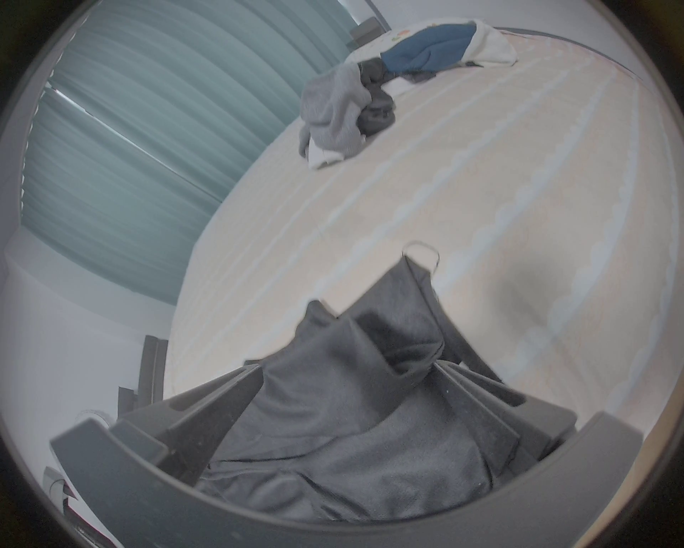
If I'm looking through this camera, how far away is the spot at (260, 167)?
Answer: Roughly 73.1 cm.
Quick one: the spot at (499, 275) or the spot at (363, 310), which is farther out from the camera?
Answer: The spot at (363, 310).
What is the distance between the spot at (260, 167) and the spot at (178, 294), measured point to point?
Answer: Roughly 198.8 cm.
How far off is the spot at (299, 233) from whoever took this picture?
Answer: Roughly 26.8 cm.
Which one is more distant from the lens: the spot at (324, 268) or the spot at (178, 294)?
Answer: The spot at (178, 294).
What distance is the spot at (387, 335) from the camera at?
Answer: Roughly 12.6 cm.
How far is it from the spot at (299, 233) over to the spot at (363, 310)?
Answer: Roughly 17.2 cm.
